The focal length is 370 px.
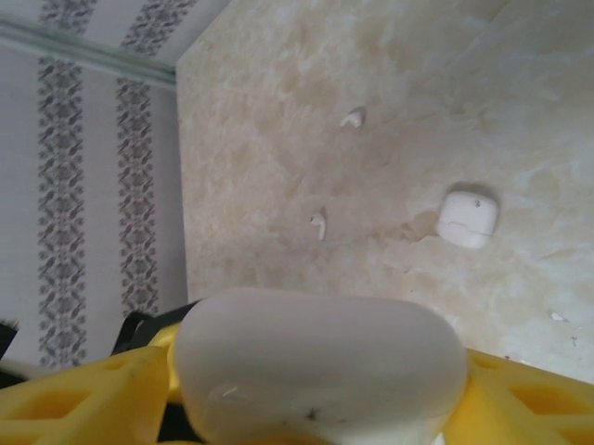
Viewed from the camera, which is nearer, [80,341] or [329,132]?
[329,132]

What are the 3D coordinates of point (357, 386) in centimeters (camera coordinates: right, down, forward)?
(1.2, 3.1, 7.1)

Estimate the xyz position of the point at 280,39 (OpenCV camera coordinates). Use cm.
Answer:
(-2.3, -26.4, 51.1)

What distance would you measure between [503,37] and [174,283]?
70.2cm

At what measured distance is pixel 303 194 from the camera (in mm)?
474

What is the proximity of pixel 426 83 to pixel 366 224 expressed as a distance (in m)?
0.152

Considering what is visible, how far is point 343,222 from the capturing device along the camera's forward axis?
0.423 metres

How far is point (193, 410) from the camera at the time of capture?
0.075 metres

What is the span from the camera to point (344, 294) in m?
0.420

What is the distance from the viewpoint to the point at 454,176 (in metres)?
0.326

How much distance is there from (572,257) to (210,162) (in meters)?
0.552

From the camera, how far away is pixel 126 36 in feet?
2.297

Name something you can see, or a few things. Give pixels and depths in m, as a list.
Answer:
- white charging case (320, 366): 0.072 m

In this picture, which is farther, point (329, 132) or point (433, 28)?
point (329, 132)

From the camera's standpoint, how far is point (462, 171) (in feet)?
1.051

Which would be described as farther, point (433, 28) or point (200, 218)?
point (200, 218)

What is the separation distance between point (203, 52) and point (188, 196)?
273 millimetres

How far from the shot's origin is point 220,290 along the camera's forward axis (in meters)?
0.628
